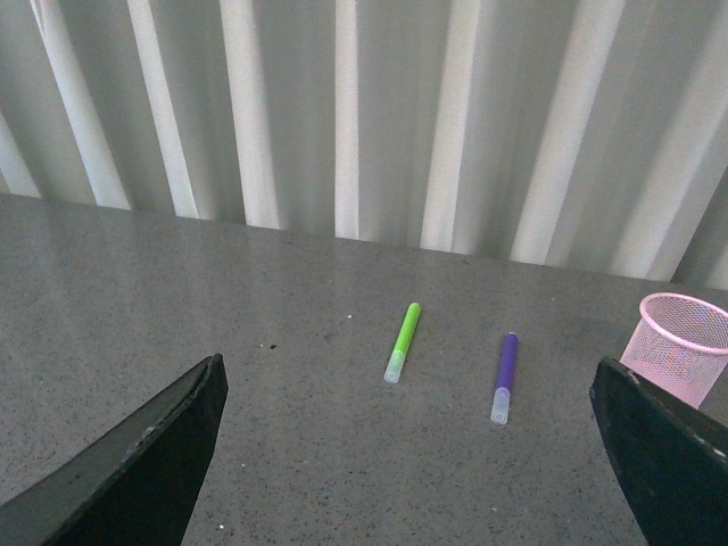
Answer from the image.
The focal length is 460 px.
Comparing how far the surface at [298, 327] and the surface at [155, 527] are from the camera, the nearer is the surface at [155, 527].
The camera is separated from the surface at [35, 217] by 78.9 cm.
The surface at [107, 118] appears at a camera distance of 74.8 cm.
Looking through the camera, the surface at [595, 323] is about 58.2 cm away.
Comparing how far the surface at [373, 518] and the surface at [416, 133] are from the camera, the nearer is the surface at [373, 518].
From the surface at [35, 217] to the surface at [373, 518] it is 78.8 cm.
